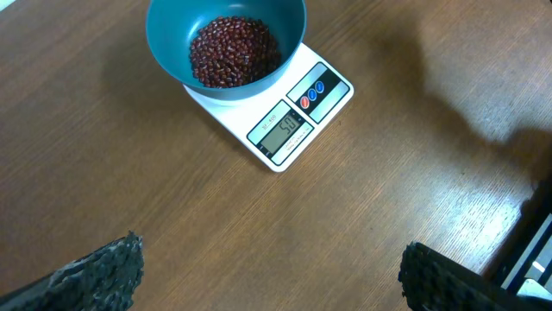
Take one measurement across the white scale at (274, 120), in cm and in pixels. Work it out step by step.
Real size ≈ 15.2 cm
Edges: (231, 132), (308, 48)
Size in pixels = √((308 - 231)² + (132 - 48)²) = 114 px
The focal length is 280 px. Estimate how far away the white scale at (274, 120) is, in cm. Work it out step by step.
Depth = focal length × real size / size in pixels = 280 × 15.2 / 114 = 37.3 cm
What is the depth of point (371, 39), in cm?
40.2
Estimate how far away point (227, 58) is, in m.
0.34
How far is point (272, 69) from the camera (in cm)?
34.5
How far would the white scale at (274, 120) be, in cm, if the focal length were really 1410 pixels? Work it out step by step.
Depth = focal length × real size / size in pixels = 1410 × 15.2 / 114 = 188.0 cm
